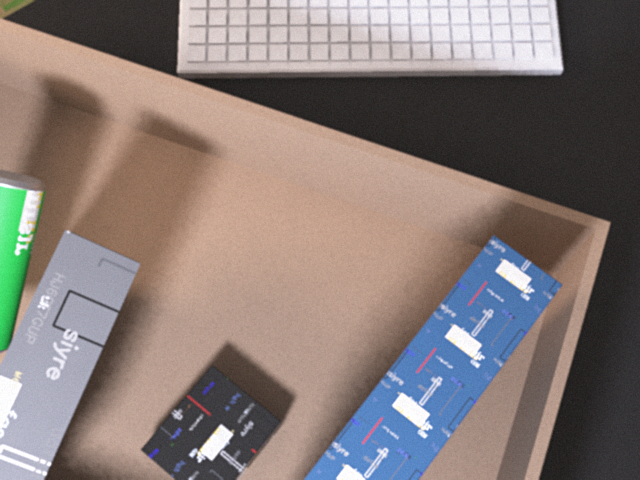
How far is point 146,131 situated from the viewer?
0.839 metres

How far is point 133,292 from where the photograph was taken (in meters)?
0.794

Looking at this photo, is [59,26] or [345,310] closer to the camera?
[345,310]

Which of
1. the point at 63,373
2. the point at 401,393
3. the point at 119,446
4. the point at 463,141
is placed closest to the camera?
the point at 401,393

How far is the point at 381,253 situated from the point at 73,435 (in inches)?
11.82

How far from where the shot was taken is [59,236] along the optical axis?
0.810 meters

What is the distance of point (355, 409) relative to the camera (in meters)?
0.763

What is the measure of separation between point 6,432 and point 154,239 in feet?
0.814

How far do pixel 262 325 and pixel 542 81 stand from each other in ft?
1.147

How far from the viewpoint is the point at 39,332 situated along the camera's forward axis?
624 mm

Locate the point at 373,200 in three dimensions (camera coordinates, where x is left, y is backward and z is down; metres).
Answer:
(-0.046, -0.797, -0.034)

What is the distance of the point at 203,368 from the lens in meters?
0.774

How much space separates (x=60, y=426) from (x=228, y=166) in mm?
302

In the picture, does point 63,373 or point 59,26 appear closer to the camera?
point 63,373

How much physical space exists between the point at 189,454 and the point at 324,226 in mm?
228

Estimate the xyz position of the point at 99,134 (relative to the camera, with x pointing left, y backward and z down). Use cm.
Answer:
(20.1, -84.2, -9.6)

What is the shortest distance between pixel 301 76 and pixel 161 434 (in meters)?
0.351

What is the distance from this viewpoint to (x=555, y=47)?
2.826ft

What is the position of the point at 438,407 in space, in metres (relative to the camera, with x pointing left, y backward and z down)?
(-0.073, -0.569, 0.103)

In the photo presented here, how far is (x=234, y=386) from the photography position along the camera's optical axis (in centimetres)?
74.2

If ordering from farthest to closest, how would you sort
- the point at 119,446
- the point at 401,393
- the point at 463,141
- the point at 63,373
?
the point at 463,141, the point at 119,446, the point at 63,373, the point at 401,393

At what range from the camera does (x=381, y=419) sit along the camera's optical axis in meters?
0.566

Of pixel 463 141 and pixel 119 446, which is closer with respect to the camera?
pixel 119 446
